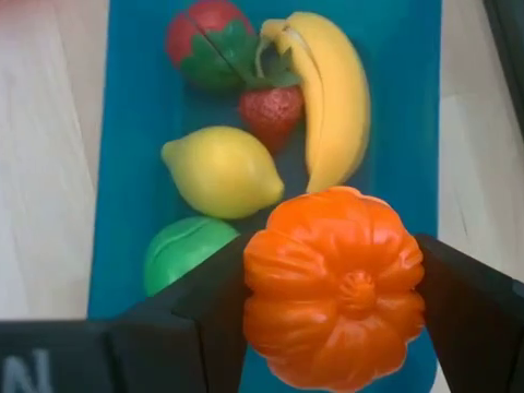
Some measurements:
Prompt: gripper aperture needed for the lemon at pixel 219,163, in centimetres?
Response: 4.5 cm

